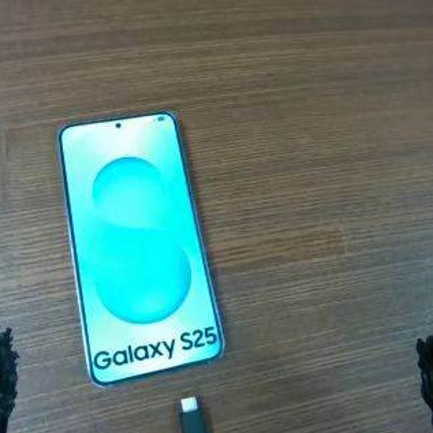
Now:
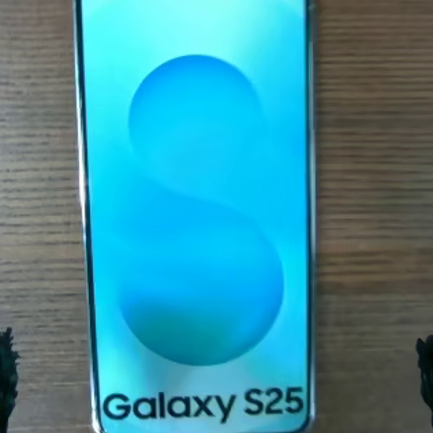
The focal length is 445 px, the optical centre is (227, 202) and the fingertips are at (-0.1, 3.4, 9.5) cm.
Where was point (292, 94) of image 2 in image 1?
[177, 169]
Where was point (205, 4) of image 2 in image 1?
[125, 133]
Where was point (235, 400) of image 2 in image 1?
[175, 342]
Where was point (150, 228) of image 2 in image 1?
[111, 248]
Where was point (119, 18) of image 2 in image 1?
[82, 146]
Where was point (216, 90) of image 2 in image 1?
[136, 172]
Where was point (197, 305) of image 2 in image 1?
[143, 286]
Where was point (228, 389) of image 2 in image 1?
[170, 336]
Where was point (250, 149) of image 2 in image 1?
[159, 199]
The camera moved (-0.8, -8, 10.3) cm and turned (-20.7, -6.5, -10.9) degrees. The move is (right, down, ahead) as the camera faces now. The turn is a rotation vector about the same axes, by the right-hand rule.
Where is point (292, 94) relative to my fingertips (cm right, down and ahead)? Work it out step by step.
Same point in image 1: (177, 169)
Lens distortion: small
With the camera's turn undone = (177, 169) rotated by (20.7, 6.5, 10.9) degrees = (250, -9)
Parallax in y = -9 − 94 = -103 px
Pixels from centre = -9 − 202 = -211 px
Depth = (focal length × move down − pixels from centre × move ahead) ÷ parallax = (445 × (-8) − (-211) × 10.3) ÷ (-103) = (-3560 − (-2173.3)) ÷ (-103) = -1386.7 ÷ (-103) = 13.5 cm
Right of the camera = (x − centre x) × depth ÷ focal length = (292 − 227) × 13.5 ÷ 445 = 2.0 cm
Down from the camera = (y − centre y) × depth ÷ focal length = (94 − 202) × 13.5 ÷ 445 = -3.3 cm
From the fingertips = (right, down, depth) − fingertips = (2.0, -3.3, 13.5) − (-0.1, 3.4, 9.5) = (2.1, -6.7, 4.0) cm
If I closed now, would that point be between the fingertips? no
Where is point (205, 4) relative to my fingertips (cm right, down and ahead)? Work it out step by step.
Same point in image 1: (125, 133)
Lens distortion: small
With the camera's turn undone = (125, 133) rotated by (20.7, 6.5, 10.9) degrees = (200, -62)
Parallax in y = -62 − 4 = -66 px
Pixels from centre = -62 − 202 = -264 px
Depth = (focal length × move down − pixels from centre × move ahead) ÷ parallax = (445 × (-8) − (-264) × 10.3) ÷ (-66) = (-3560 − (-2719.2)) ÷ (-66) = -840.8 ÷ (-66) = 12.7 cm
Right of the camera = (x − centre x) × depth ÷ focal length = (205 − 227) × 12.7 ÷ 445 = -0.6 cm
Down from the camera = (y − centre y) × depth ÷ focal length = (4 − 202) × 12.7 ÷ 445 = -5.7 cm
From the fingertips = (right, down, depth) − fingertips = (-0.6, -5.7, 12.7) − (-0.1, 3.4, 9.5) = (-0.5, -9.1, 3.2) cm
If I closed now, would that point be between the fingertips? no
